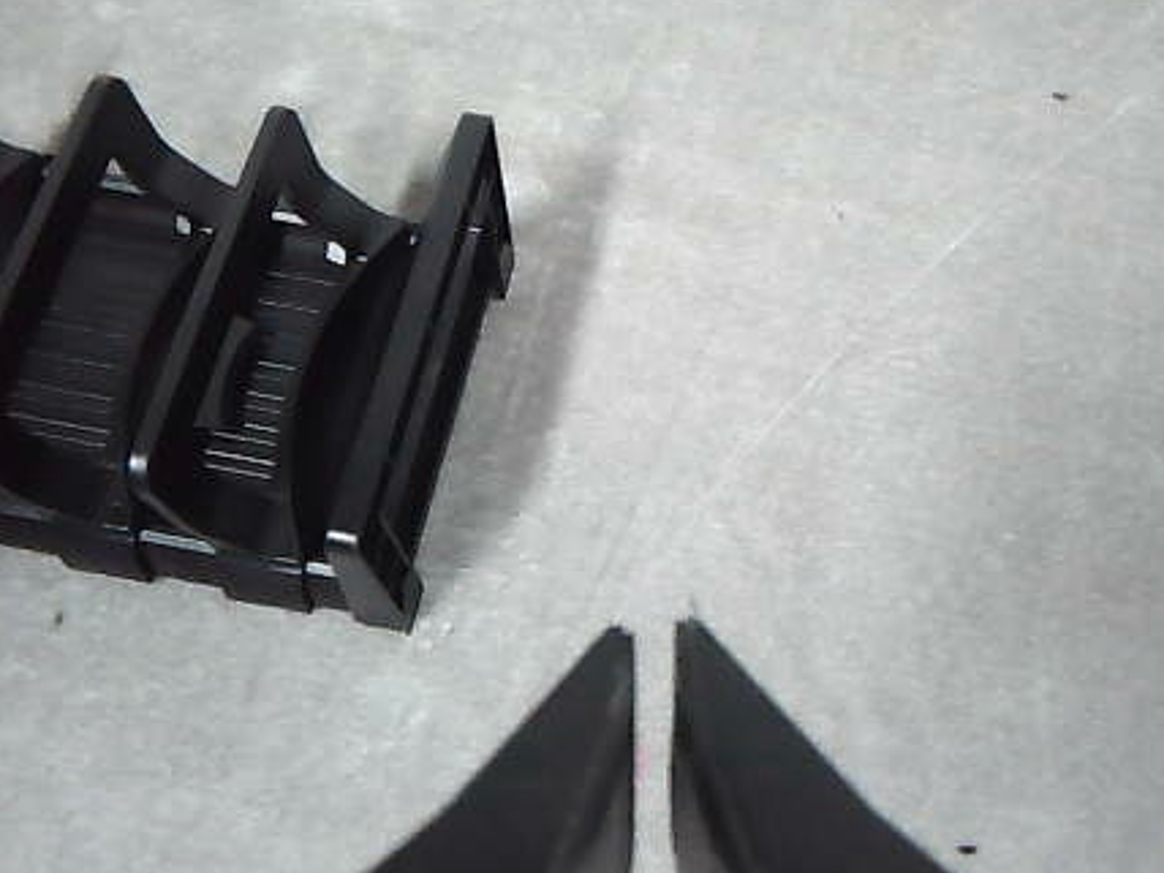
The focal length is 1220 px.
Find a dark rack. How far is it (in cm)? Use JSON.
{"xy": [112, 360], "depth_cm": 34.8}
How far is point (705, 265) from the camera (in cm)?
39.2
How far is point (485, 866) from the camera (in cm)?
7.8
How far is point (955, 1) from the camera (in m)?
0.44
